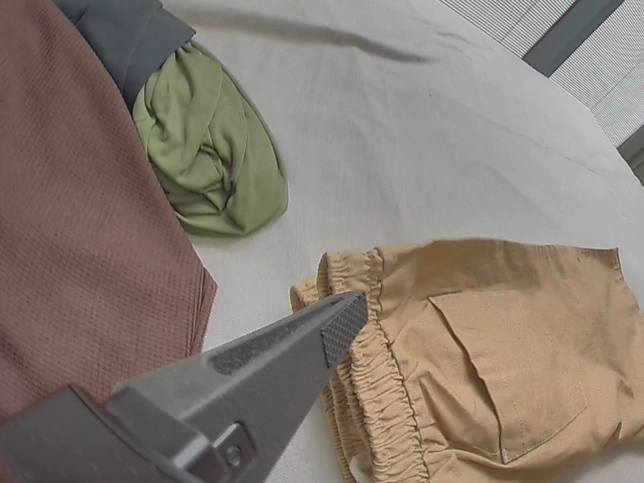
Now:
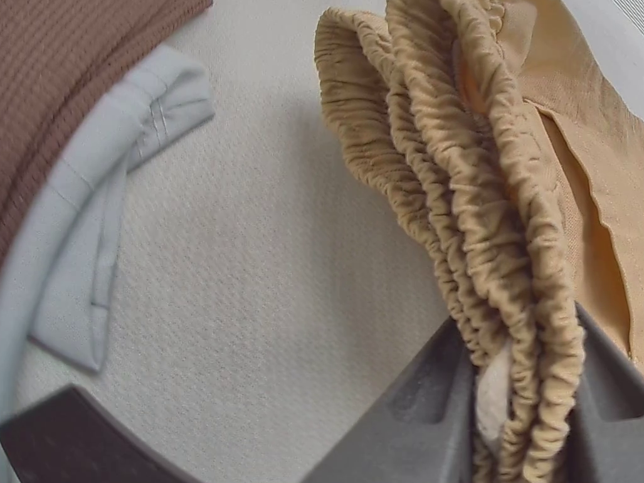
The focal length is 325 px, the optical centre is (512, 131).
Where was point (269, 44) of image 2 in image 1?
[259, 303]
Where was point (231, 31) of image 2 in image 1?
[234, 301]
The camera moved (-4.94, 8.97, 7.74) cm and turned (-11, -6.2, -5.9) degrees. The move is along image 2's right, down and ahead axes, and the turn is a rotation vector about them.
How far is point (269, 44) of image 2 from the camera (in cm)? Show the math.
Match in image 1: (259, 303)
Lens distortion: too large to triangulate
Estimated depth ≈ 10.4 cm
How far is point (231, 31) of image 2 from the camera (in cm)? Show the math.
Match in image 1: (234, 301)
Lens distortion: too large to triangulate
Estimated depth ≈ 9.3 cm
